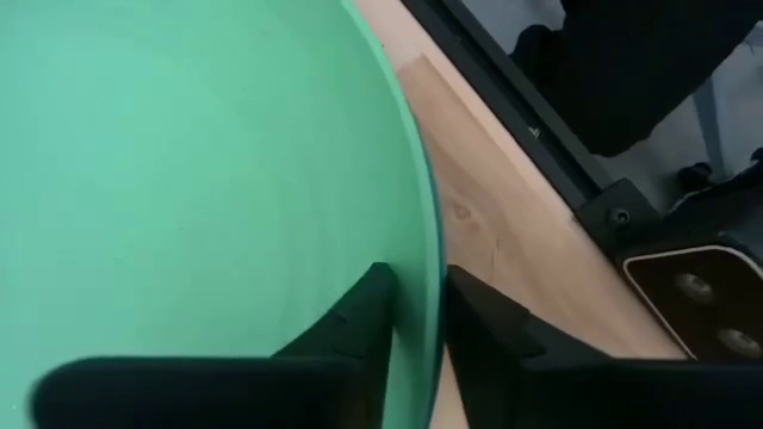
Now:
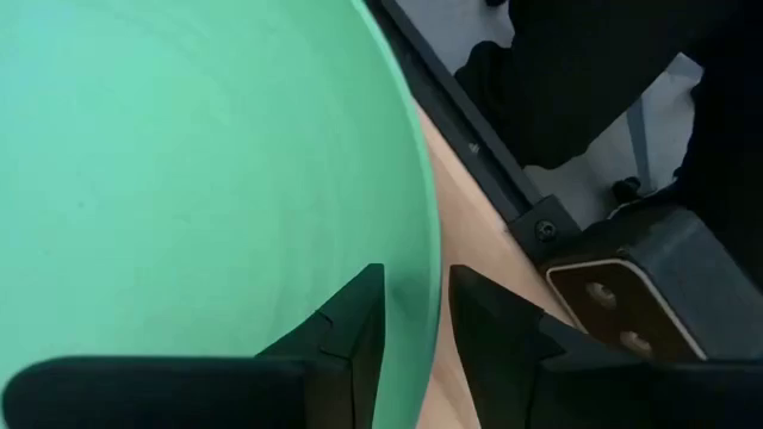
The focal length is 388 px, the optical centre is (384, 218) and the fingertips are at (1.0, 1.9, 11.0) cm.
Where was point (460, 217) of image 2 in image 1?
[520, 205]
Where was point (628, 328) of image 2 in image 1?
[728, 325]
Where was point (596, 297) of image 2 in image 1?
[687, 290]
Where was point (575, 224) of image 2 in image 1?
[653, 210]
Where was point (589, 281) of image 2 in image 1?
[678, 272]
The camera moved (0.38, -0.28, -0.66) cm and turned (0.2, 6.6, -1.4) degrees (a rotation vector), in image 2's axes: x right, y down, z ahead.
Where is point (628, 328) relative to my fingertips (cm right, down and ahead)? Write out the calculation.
In image 1: (728, 325)
Lens distortion: small
Corrected for the turn = (728, 325) rotated by (-0.2, -6.6, 1.4) degrees = (653, 324)
Parallax in x = 653 - 628 = 25 px
Pixels from centre = 653 - 384 = 269 px
Depth = (focal length * move right - pixels from centre * move ahead) / parallax = (388 * 0.38 - 269 * (-0.66)) / 25 = (147.44 - (-177.54)) / 25 = 324.98 / 25 = 13.0 cm
Right of the camera = (x - centre x) * depth / focal length = (628 - 384) * 13.0 / 388 = 8.2 cm
Down from the camera = (y - centre y) * depth / focal length = (328 - 218) * 13.0 / 388 = 3.7 cm
From the fingertips = (right, down, depth) - fingertips = (8.2, 3.7, 13.0) - (1.0, 1.9, 11.0) = (7.2, 1.8, 2.0) cm
Between the fingers? no
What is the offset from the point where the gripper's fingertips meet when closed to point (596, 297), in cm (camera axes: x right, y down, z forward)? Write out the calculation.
In image 1: (687, 290)
Lens distortion: small, but the point shifts too little to triangulate reliably
Depth by eye ~ 12.6 cm
Right of the camera = (x - centre x) * depth / focal length = (596 - 384) * 12.6 / 388 = 6.9 cm
Down from the camera = (y - centre y) * depth / focal length = (297 - 218) * 12.6 / 388 = 2.6 cm
From the fingertips = (right, down, depth) - fingertips = (6.9, 2.6, 12.6) - (1.0, 1.9, 11.0) = (5.9, 0.7, 1.6) cm
Between the fingers? no
